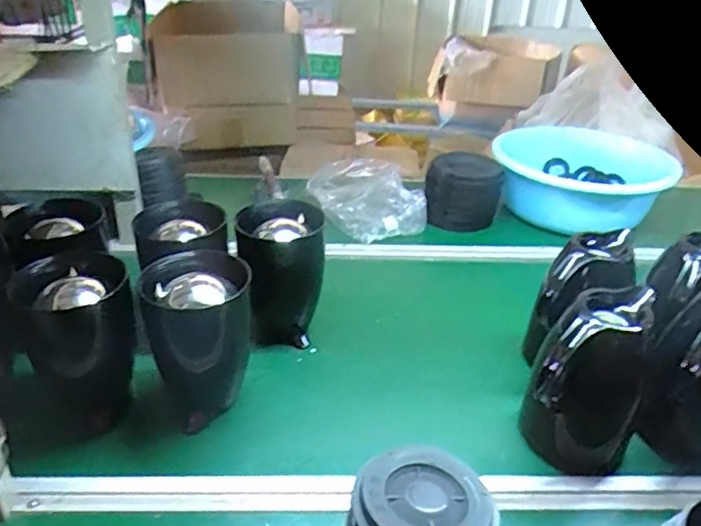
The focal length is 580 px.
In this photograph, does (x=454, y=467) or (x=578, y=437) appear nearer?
(x=454, y=467)

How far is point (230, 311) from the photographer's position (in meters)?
0.681

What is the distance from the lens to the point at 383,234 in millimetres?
1174

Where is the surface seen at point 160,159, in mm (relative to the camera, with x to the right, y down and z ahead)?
(-366, -198, 1110)

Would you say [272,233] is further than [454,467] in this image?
Yes

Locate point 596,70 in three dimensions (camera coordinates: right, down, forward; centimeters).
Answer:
(78.4, -61.4, 188.8)

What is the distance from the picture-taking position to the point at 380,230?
117.3 cm

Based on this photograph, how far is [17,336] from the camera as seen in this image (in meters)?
0.708

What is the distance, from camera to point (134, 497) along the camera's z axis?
0.632 metres

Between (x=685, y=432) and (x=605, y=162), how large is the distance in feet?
3.012

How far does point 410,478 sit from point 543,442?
0.846 feet

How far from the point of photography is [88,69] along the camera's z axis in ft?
2.979

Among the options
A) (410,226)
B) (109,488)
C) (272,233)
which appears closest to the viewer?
(109,488)

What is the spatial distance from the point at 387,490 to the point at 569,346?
0.854ft

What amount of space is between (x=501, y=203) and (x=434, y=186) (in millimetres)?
154

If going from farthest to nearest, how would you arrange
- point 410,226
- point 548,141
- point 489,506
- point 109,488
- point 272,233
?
point 548,141
point 410,226
point 272,233
point 109,488
point 489,506

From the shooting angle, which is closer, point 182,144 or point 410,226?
point 410,226

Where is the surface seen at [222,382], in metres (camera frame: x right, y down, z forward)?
(-0.164, 0.152, 0.738)

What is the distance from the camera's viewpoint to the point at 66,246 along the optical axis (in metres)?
0.745

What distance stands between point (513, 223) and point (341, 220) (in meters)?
0.387

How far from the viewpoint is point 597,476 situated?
700 millimetres

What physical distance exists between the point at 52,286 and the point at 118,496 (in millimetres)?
253

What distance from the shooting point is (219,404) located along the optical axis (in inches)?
29.37
